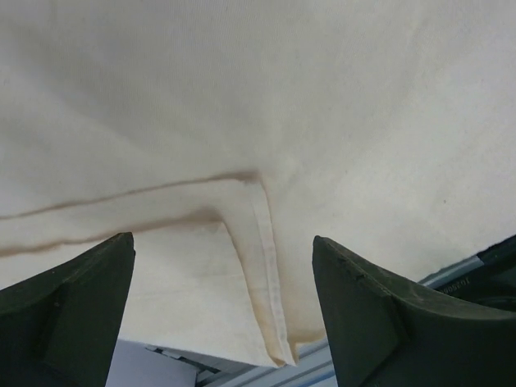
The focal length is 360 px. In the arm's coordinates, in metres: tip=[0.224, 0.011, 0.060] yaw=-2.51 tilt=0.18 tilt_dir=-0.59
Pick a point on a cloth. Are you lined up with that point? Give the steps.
Cloth: pixel (385, 106)
Spot straight below the gripper: (229, 169)
Offset right in the image ≈ 0.072 m
Offset up in the image ≈ 0.038 m
Image right, in the arm's axes = (cos(yaw), sin(yaw)) = (cos(-2.51), sin(-2.51)) = (-0.807, -0.590)
Image up, in the arm's axes = (-sin(yaw), cos(yaw)) = (0.590, -0.807)
Move = offset right × image right + offset up × image up = 0.072 × (-0.807, -0.590) + 0.038 × (0.590, -0.807) = (-0.036, -0.073) m
Goal = tip + move = (0.224, 0.011) + (-0.036, -0.073) = (0.188, -0.062) m
Length of the move = √((-0.036)² + (-0.073)²) = 0.081 m
Lined up (within 0.02 m)? 0.081 ≥ 0.02, so no
